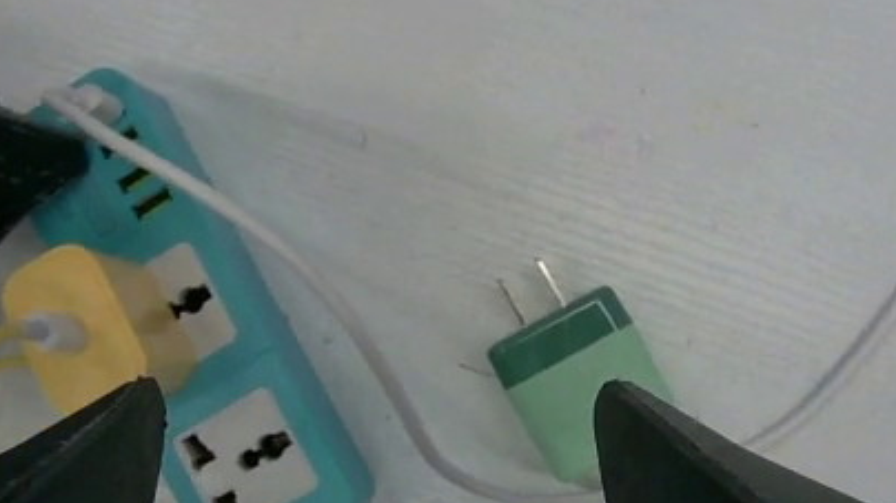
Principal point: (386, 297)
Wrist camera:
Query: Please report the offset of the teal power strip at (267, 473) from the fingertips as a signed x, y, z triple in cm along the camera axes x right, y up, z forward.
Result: -3.3, -3.3, 10.2
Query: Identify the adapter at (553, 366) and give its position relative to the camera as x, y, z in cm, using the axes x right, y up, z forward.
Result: 4.7, -1.9, 24.5
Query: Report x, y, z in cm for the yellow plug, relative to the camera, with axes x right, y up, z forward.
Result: -6.3, -1.1, 21.7
